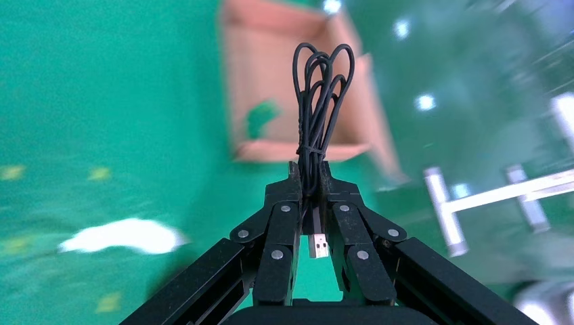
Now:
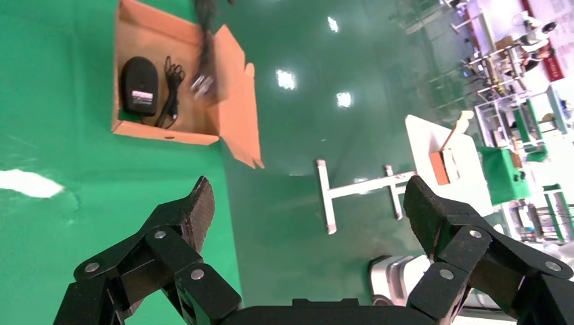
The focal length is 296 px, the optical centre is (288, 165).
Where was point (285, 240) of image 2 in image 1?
hidden
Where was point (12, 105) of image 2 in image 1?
[124, 136]
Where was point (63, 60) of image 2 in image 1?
[173, 75]
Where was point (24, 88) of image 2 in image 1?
[135, 114]
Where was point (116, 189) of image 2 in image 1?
hidden
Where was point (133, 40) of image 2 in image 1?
[243, 44]
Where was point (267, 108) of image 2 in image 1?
[402, 107]
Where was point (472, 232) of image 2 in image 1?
on the gripper
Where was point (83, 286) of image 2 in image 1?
on the gripper
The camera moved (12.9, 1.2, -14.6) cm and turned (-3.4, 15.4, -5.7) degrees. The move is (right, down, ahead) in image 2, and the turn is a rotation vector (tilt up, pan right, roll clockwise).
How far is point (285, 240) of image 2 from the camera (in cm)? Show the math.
Match in image 1: hidden, so can't triangulate
Depth ~ 68.4 cm
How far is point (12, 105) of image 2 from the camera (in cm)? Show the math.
Match in image 1: (124, 136)
Lens distortion: small
Without the rotation = (124, 136) rotated by (3.4, -15.4, 5.7) degrees = (2, 85)
Parallax in y = 85 - 105 = -20 px
Pixels from centre = 85 - 165 = -80 px
Depth = (focal length * move down - pixels from centre * move ahead) / parallax = (296 * 1.2 - (-80) * (-14.6)) / (-20) = (355.2 - 1168) / (-20) = -812.8 / (-20) = 40.6 cm
